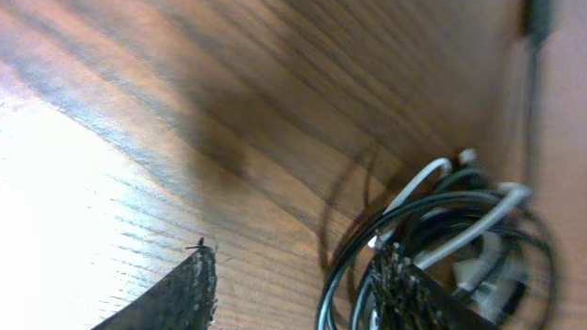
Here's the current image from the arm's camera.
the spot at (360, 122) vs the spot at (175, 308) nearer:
The spot at (175, 308).
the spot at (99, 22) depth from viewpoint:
10.1 cm.
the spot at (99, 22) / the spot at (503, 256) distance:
23.0 cm.
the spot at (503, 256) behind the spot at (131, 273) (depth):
5.5 cm.
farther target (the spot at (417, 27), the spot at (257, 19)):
The spot at (417, 27).
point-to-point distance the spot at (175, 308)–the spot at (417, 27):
15.0 cm.
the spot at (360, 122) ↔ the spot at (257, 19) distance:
6.5 cm.
